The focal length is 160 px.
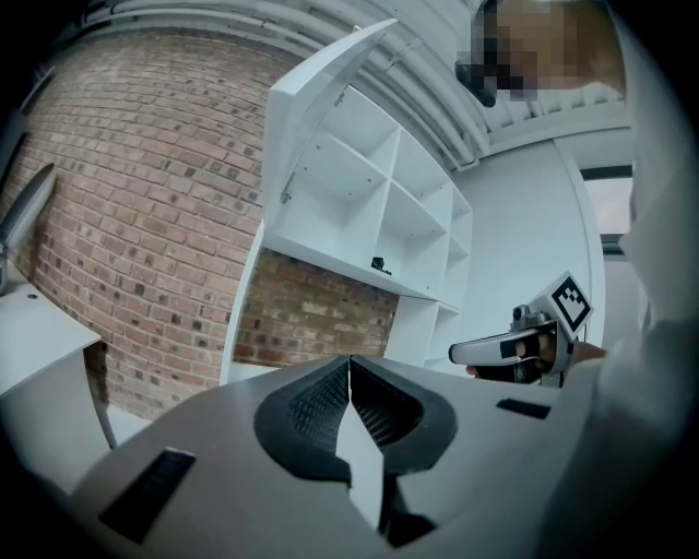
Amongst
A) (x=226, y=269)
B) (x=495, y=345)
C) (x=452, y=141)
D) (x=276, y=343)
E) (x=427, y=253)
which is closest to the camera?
(x=495, y=345)

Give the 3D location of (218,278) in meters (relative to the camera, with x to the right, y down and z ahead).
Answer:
(-0.473, 0.013, 0.512)

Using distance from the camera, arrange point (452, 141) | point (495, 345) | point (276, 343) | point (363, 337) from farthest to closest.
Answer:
point (452, 141), point (363, 337), point (276, 343), point (495, 345)

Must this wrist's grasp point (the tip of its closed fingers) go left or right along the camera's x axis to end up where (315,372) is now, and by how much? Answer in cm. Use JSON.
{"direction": "left", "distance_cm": 2.6}

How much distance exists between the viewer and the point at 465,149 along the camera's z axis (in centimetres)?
96.7

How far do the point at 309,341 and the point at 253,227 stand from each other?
0.53m

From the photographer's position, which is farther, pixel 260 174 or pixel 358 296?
pixel 358 296

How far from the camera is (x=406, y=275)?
837 millimetres

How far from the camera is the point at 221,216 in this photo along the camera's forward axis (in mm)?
505

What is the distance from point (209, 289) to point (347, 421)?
0.68 metres

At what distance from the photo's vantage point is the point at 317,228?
0.63 metres

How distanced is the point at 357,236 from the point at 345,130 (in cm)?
54.3

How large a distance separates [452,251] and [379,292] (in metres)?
0.48

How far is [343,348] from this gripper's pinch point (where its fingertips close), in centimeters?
75.8

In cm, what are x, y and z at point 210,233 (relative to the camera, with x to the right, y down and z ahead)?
(-50.4, -15.5, 48.8)

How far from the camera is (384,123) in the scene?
1.788 feet

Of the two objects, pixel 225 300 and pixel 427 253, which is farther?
pixel 427 253

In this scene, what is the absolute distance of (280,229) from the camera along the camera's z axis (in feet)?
1.08

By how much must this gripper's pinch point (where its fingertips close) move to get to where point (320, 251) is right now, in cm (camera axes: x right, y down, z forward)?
(-7.7, -11.3, 29.2)

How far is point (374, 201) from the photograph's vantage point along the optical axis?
53.5cm

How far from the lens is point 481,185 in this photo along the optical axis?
1164 millimetres

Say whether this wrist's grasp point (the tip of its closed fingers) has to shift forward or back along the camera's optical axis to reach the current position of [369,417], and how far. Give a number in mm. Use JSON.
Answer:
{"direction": "back", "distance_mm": 26}

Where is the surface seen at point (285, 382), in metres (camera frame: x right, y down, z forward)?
(-0.031, 0.053, 0.070)

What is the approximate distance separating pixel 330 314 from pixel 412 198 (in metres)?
0.60

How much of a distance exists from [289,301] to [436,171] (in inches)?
37.60

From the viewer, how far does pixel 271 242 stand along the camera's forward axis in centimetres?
45.1

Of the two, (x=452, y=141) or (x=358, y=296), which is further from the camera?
(x=452, y=141)
